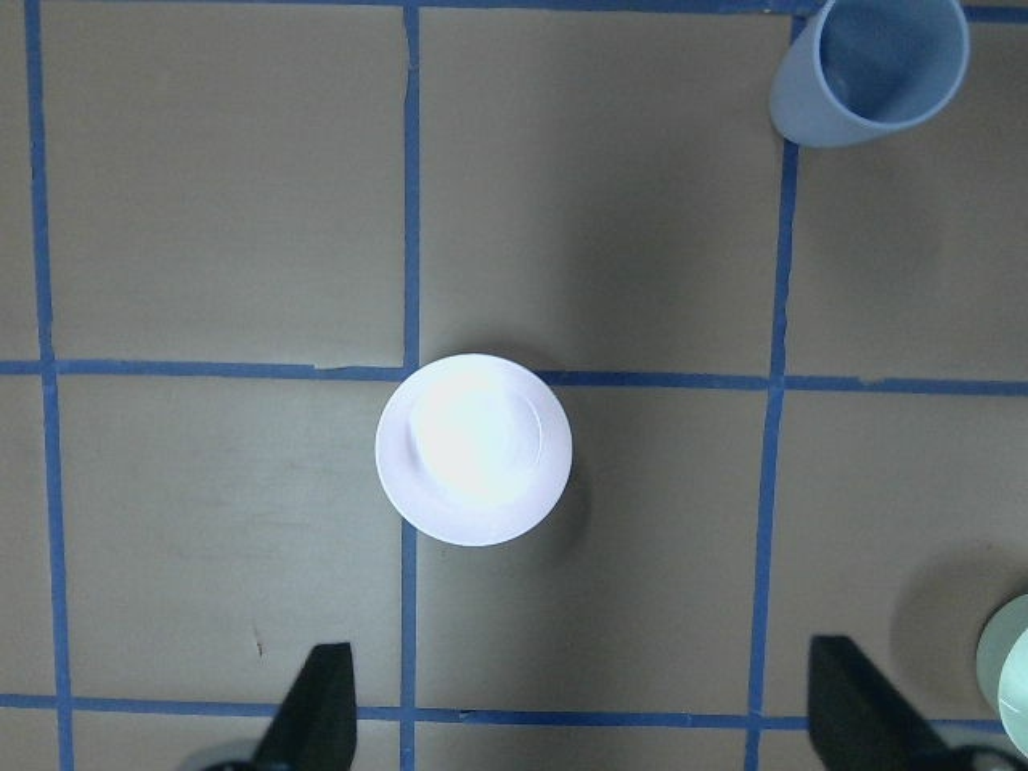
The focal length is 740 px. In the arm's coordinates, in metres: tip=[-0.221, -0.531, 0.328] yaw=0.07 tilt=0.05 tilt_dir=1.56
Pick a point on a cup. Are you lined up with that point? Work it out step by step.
Cup: at (872, 68)
Where the gripper would land: (539, 446)
Gap right in the image ≈ 0.200 m
Gap up in the image ≈ 0.226 m
Image right, in the arm's axes = (cos(yaw), sin(yaw)) = (cos(0.07), sin(0.07)) = (0.998, 0.070)
Image up, in the arm's axes = (-sin(yaw), cos(yaw)) = (-0.070, 0.998)
Move = gap right · image right + gap up · image up = 0.200 · (0.998, 0.070) + 0.226 · (-0.070, 0.998) = (0.184, 0.240) m
New position = tip + move = (-0.221, -0.531) + (0.184, 0.240) = (-0.037, -0.291) m
Length of the move = √(0.184² + 0.240²) = 0.302 m
Lined up (within 0.02 m)? 0.302 ≥ 0.02, so no
